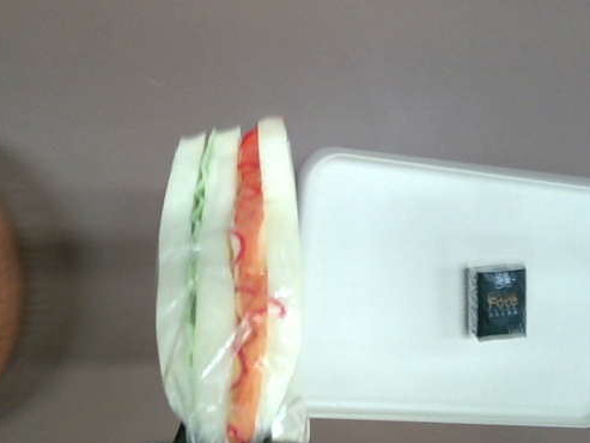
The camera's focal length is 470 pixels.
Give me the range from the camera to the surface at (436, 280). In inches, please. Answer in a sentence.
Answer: From the viewpoint of this photo, the surface at (436, 280) is 18.8 in away.
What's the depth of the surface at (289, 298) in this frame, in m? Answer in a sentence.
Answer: The surface at (289, 298) sits 0.135 m from the camera.
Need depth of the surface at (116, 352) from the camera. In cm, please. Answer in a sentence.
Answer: The surface at (116, 352) is at a depth of 44.0 cm.
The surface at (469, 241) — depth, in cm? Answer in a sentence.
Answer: The distance from the camera to the surface at (469, 241) is 48.0 cm.
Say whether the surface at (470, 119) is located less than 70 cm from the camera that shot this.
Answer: Yes.
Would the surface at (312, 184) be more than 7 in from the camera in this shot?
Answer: Yes.
